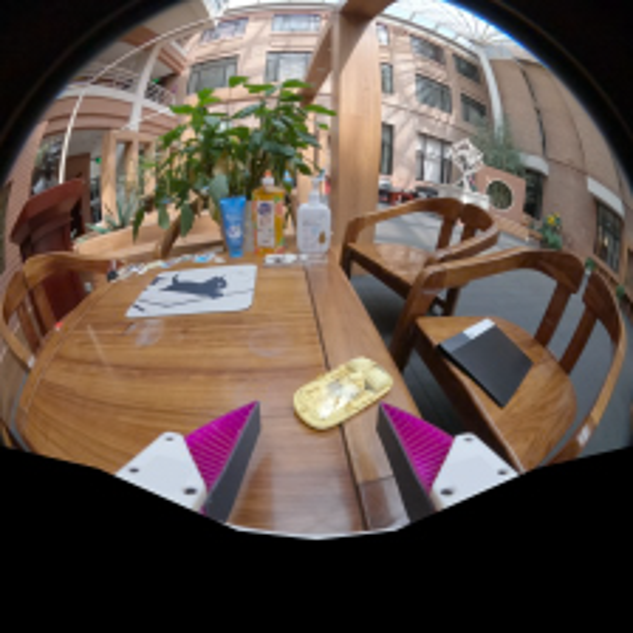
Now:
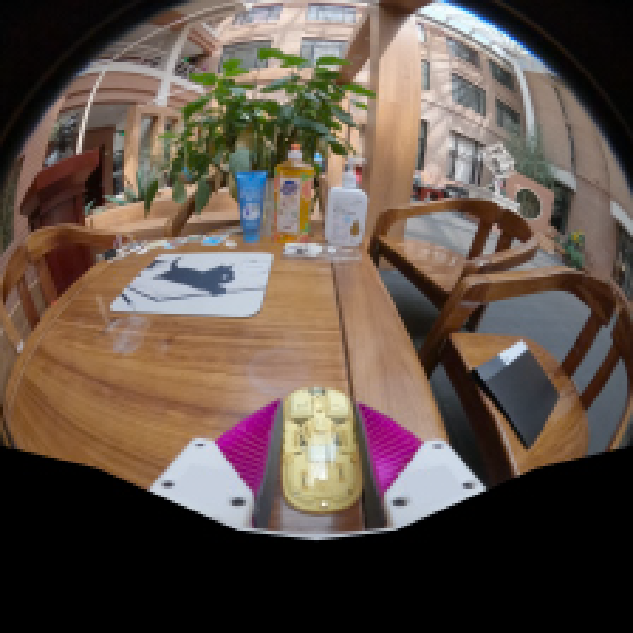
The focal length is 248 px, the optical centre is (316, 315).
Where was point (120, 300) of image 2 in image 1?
[133, 310]
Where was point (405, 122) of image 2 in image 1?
[367, 133]
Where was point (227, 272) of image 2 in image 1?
[221, 281]
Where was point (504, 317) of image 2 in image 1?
[480, 306]
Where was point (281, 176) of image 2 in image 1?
[257, 200]
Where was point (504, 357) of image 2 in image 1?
[469, 333]
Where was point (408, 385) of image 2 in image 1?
[366, 343]
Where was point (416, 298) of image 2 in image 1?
[391, 297]
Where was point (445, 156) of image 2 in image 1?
[413, 159]
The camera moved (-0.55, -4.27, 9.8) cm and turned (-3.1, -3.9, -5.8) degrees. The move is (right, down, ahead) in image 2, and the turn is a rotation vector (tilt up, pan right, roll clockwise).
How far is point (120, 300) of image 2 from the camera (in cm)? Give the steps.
Same point in image 1: (133, 310)
Lens distortion: too large to triangulate
Depth ≈ 30.7 cm
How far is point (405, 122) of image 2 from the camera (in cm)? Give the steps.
Same point in image 1: (367, 133)
Lens distortion: too large to triangulate
Depth ≈ 111.5 cm
